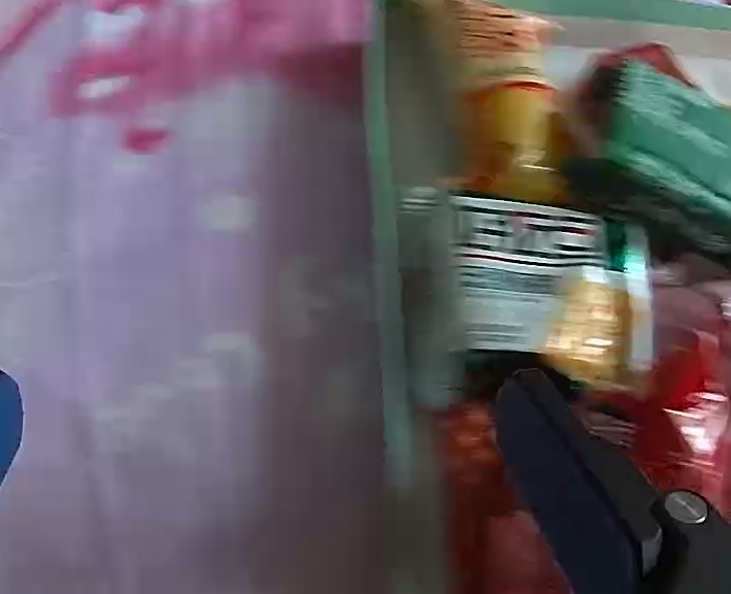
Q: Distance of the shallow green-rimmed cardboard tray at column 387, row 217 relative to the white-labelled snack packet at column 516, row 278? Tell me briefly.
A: I'd say 43 mm.
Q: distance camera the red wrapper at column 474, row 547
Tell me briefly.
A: That's 169 mm.
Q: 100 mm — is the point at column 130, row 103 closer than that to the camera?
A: no
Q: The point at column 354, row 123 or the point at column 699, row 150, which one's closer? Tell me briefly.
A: It's the point at column 699, row 150.
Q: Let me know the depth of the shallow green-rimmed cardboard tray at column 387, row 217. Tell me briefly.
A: Maybe 186 mm.
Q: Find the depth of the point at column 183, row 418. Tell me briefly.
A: 188 mm from the camera.
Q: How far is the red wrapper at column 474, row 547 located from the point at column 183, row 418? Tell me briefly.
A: About 95 mm.
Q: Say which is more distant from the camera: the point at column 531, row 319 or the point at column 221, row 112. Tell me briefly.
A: The point at column 221, row 112 is further away.
